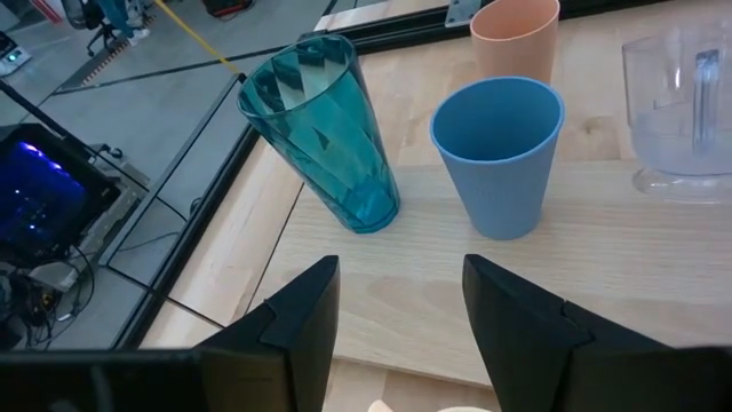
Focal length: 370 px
From the camera's view, to catch the orange cup before it topples sideways into the teal tumbler, put the support on its left or right side?
=> left
If you walked around to the far side and faced the camera, would the teal tumbler be on your right or left relative to the orange cup?
=> right
